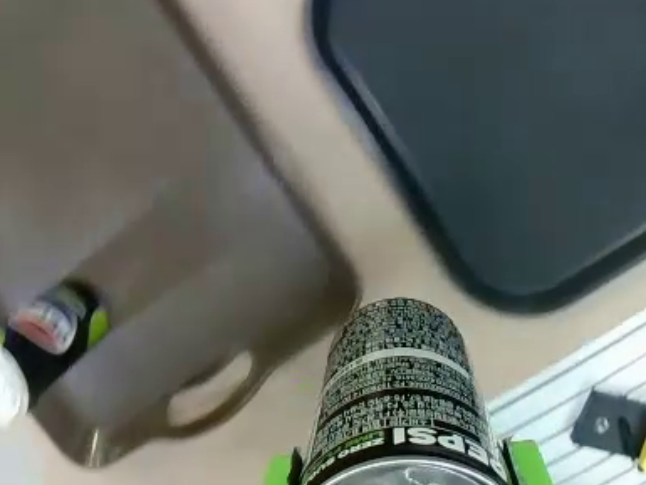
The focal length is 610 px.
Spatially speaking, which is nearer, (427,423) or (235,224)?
(427,423)

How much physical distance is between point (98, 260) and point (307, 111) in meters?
0.181

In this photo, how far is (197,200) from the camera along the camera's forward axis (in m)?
0.392

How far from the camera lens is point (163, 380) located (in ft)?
1.413

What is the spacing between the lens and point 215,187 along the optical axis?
388 millimetres

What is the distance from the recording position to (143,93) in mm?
379

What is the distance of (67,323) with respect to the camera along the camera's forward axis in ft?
1.208

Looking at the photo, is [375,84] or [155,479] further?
[155,479]

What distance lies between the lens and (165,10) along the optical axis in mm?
364

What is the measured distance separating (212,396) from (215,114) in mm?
197

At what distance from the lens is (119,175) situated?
1.296 feet

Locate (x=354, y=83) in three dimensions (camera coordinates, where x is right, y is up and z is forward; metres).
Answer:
(0.018, 0.097, 0.361)

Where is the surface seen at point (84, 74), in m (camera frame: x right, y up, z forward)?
(-0.162, 0.114, 0.381)

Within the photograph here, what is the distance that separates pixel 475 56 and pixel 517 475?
11.23 inches

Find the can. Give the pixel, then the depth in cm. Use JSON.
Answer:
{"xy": [403, 462], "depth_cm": 10.7}

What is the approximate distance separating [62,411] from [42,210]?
6.40 inches

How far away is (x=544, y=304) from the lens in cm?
37.3

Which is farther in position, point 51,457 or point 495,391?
point 51,457
